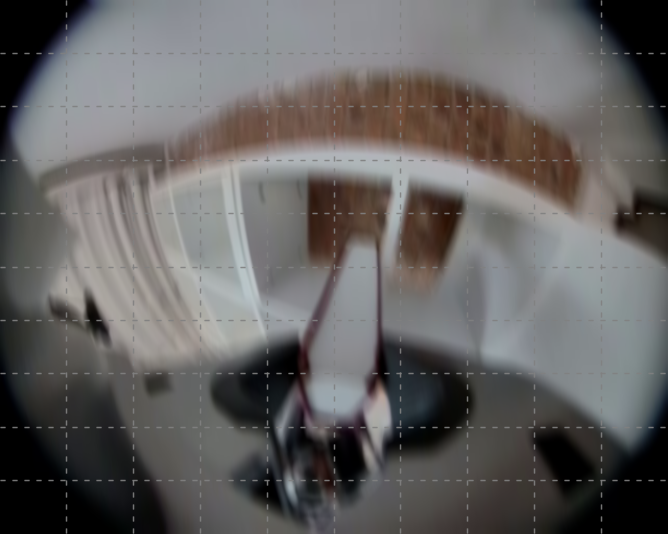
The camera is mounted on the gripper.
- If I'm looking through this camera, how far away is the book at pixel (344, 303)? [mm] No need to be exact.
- 111 millimeters
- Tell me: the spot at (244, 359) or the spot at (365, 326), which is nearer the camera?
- the spot at (244, 359)
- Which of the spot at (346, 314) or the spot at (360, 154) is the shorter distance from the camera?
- the spot at (346, 314)
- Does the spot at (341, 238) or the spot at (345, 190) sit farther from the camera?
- the spot at (341, 238)
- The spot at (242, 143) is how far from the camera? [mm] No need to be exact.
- 484 millimeters
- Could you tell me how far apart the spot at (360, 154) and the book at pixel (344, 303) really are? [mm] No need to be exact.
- 143 millimeters
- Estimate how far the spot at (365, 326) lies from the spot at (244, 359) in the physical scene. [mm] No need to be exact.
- 73 millimeters
